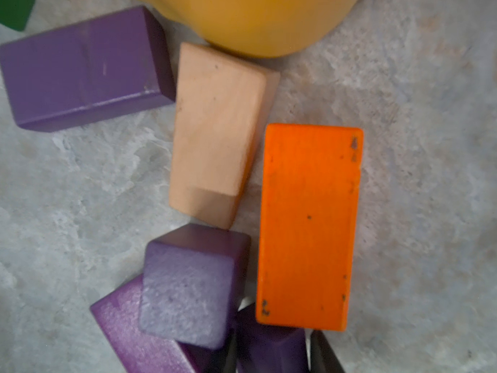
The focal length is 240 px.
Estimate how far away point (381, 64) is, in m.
0.088
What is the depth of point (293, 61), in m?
0.090
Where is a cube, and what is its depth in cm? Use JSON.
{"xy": [188, 287], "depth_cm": 7.5}
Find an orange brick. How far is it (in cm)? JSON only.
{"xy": [308, 227], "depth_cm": 7.3}
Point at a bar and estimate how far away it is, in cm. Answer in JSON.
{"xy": [82, 66], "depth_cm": 8.6}
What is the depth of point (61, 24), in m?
0.092
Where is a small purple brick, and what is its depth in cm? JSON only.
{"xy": [272, 371], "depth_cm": 7.7}
